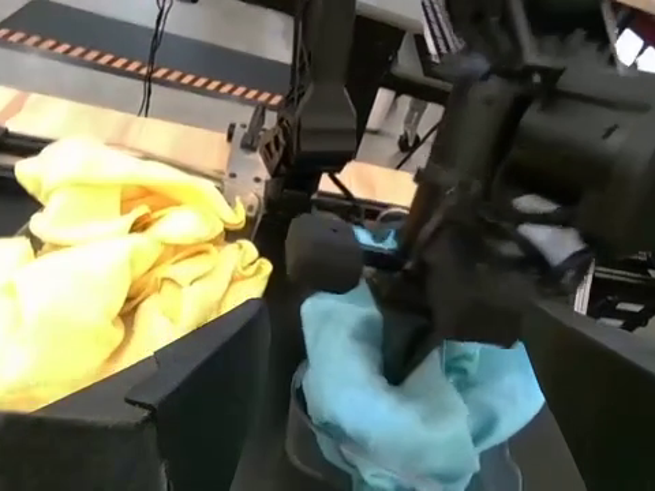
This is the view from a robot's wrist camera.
Depth estimate for the spot at <481, 33>, please. Round it.
0.21 metres
Depth estimate for the spot at <10, 378>, please. Round it.
0.25 metres
Depth estimate for the spot at <209, 329>, please. Round it.
0.09 metres
Depth estimate for the spot at <513, 93>, please. Round it.
0.20 metres
Depth estimate for the spot at <304, 206>, please. Round it.
0.52 metres
Depth estimate for the spot at <400, 138>, please. Round it.
2.36 metres
Determine the distance from the spot at <318, 415> to the spot at <400, 138>. Round it.
2.21 metres
Distance of the spot at <318, 415> from the lens? Round it.
0.30 metres
